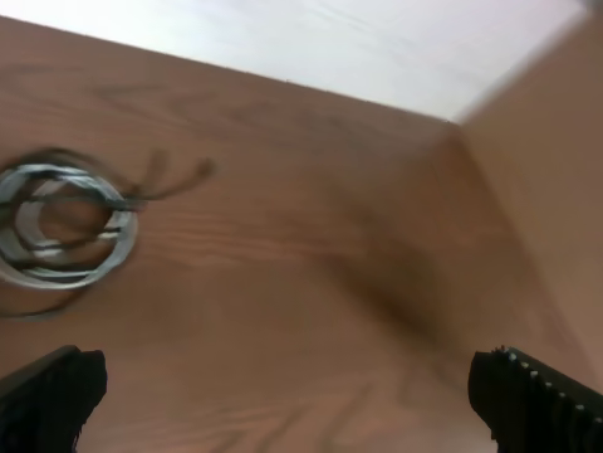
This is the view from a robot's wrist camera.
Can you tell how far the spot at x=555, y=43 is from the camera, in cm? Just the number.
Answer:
90.4
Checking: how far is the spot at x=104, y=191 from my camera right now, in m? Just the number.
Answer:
0.434
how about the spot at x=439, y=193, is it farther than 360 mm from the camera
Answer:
Yes.
